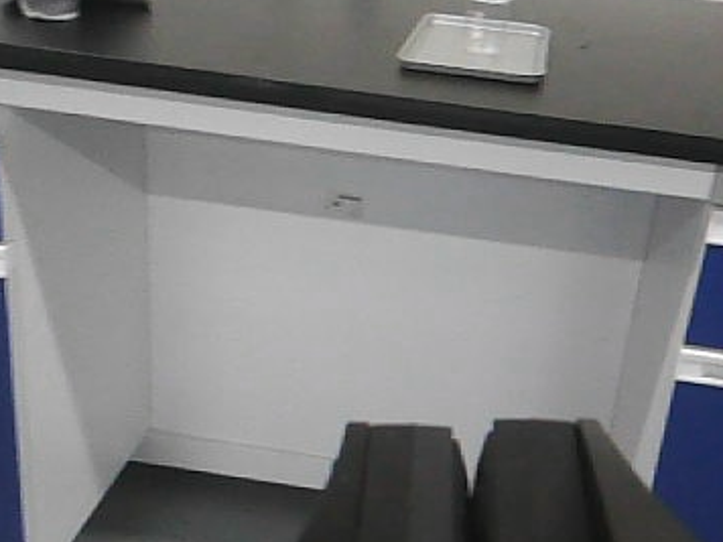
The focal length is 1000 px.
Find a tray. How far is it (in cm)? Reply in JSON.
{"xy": [447, 45], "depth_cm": 109.4}
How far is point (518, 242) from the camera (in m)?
1.381
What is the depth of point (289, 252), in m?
1.423
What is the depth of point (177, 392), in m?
1.534
